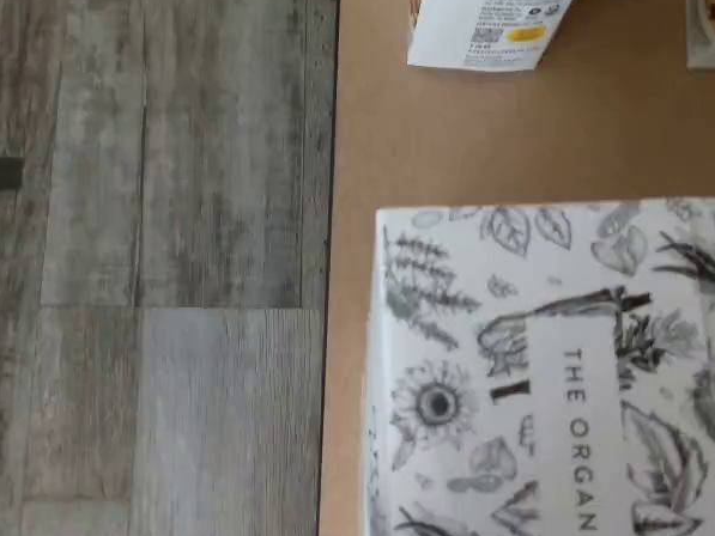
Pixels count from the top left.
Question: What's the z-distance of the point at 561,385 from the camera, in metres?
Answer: About 0.120 metres.

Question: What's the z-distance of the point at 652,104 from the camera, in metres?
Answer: About 0.328 metres.

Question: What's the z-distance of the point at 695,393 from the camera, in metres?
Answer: About 0.119 metres.

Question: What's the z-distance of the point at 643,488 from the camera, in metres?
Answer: About 0.115 metres.

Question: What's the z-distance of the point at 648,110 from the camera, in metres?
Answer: About 0.328 metres.

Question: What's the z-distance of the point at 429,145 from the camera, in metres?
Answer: About 0.323 metres.

